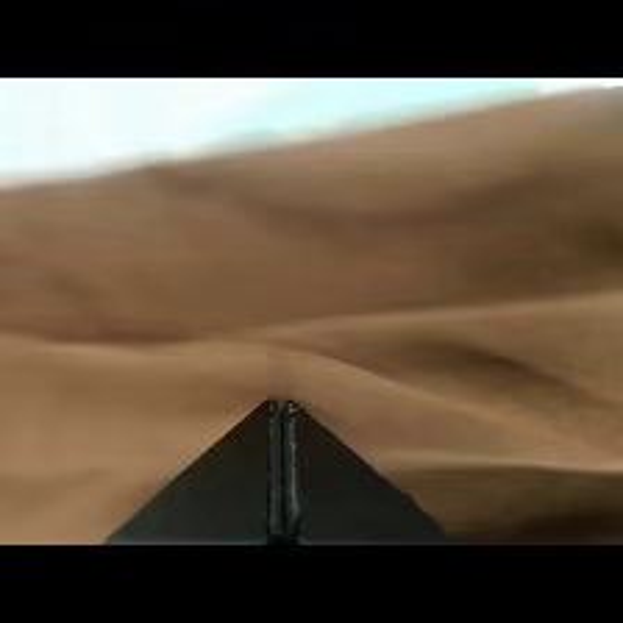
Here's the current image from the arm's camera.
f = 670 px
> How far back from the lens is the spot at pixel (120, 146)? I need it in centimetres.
~22.2 cm
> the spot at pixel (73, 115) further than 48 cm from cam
no
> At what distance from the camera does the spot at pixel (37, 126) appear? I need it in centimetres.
~20.7 cm
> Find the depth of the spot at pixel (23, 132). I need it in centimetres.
~20.5 cm
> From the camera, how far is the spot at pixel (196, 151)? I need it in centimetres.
~23.7 cm
